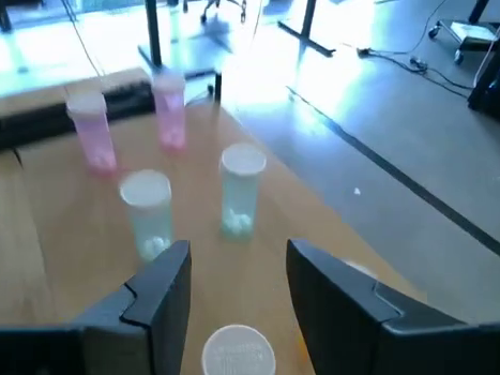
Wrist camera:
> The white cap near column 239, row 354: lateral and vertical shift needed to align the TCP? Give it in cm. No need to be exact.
left by 0; down by 4
